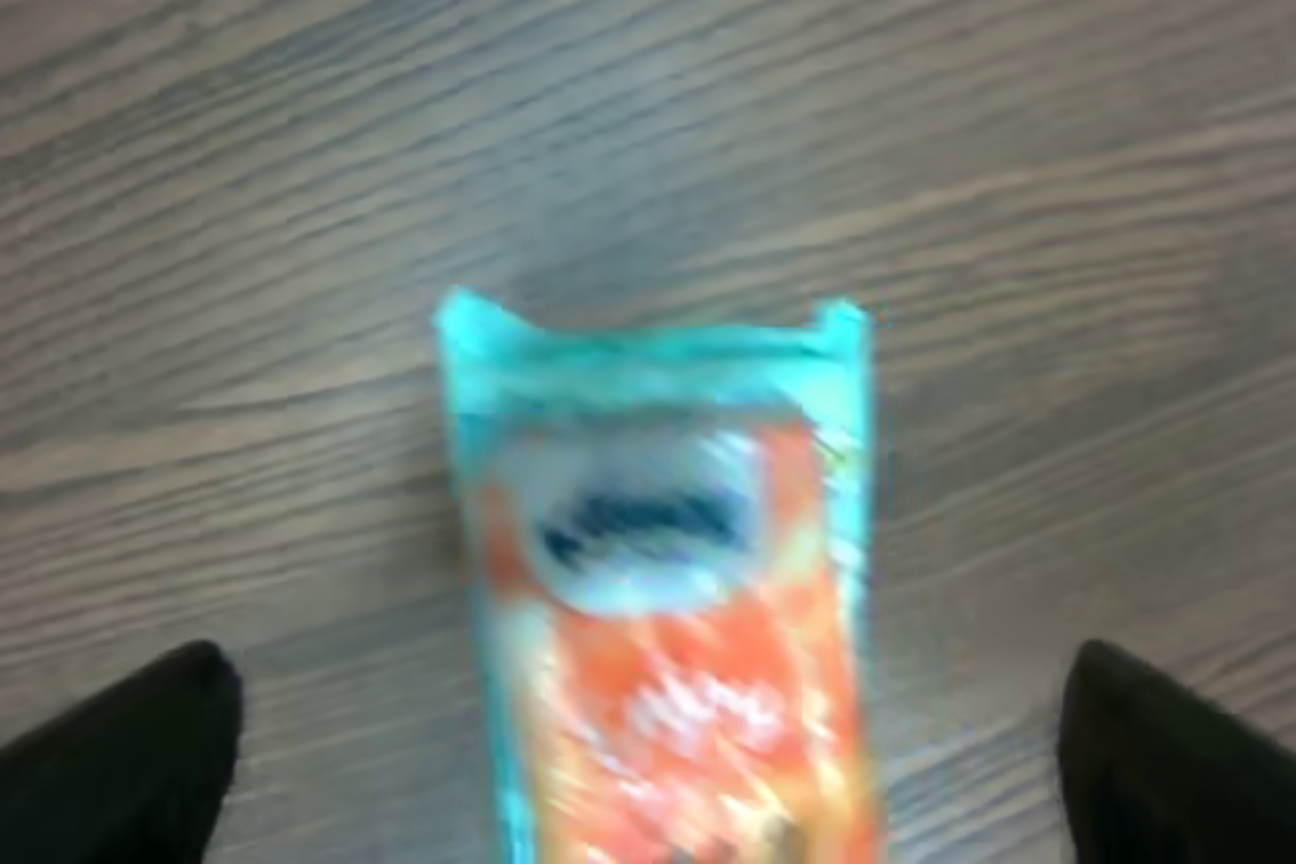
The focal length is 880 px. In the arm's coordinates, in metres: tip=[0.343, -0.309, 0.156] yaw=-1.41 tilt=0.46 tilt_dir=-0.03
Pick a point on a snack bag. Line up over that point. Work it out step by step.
Snack bag: at (664, 446)
Going straight down, the gripper lands at: (606, 615)
Gap right in the picture ≈ 0.008 m
Gap up in the picture ≈ 0.024 m
Picture right, in the arm's axes = (cos(yaw), sin(yaw)) = (cos(-1.41), sin(-1.41)) = (0.160, -0.987)
Picture up, in the arm's axes = (-sin(yaw), cos(yaw)) = (0.987, 0.160)
Move = gap right × picture right + gap up × picture up = 0.008 × (0.160, -0.987) + 0.024 × (0.987, 0.160) = (0.025, -0.004) m
Goal = tip + move = (0.343, -0.309) + (0.025, -0.004) = (0.368, -0.313) m
Distance to move = √(0.025² + (-0.004)²) = 0.025 m
Lined up before the move (within 0.02 m)? 0.025 ≥ 0.02, so no
